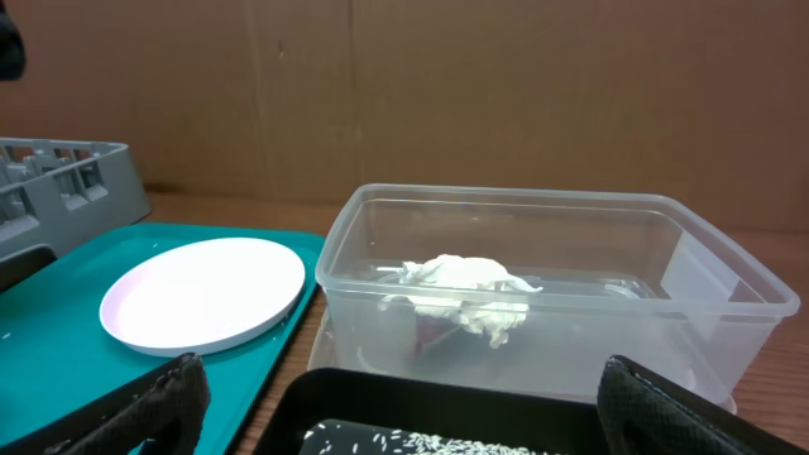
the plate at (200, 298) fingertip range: 14.8 in
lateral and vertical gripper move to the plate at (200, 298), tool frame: 8.0 in to the left and 6.5 in down
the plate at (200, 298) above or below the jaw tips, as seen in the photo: above
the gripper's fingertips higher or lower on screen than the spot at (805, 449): higher
